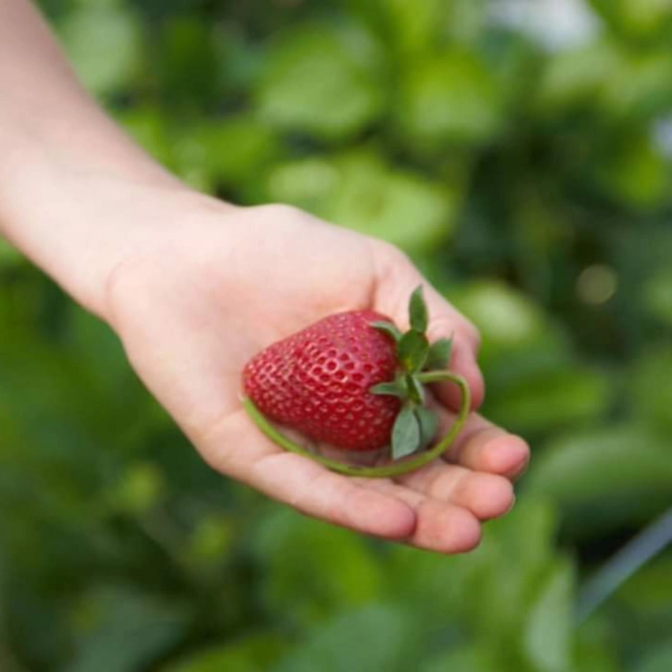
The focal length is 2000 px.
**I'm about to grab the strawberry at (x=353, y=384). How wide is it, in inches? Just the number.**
1.9

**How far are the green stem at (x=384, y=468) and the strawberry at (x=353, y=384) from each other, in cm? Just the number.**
2.8

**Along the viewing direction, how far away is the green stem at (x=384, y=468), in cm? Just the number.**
60.8

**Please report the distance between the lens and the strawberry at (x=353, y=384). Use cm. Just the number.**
60.2

